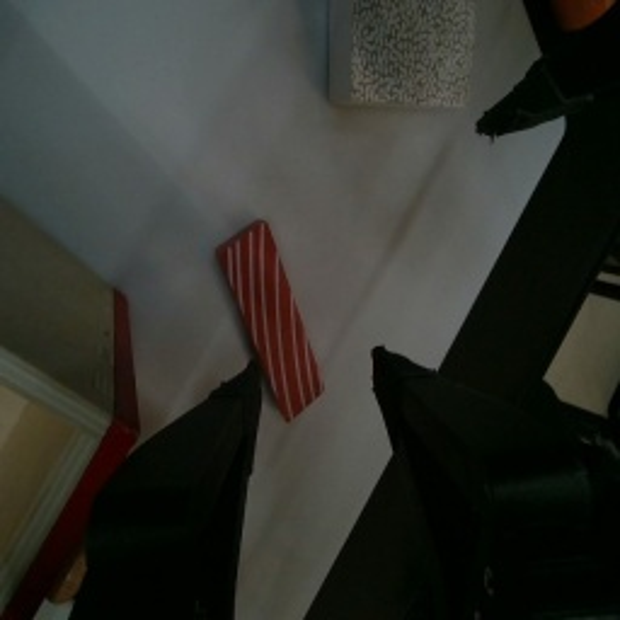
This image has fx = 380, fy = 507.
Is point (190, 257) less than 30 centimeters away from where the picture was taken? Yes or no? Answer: yes
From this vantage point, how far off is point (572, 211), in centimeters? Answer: 28.0 centimeters
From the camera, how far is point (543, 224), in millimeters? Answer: 270 millimeters
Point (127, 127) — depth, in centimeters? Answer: 15.1 centimeters
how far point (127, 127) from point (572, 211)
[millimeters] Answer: 299 millimeters
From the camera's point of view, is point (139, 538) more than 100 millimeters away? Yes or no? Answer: no
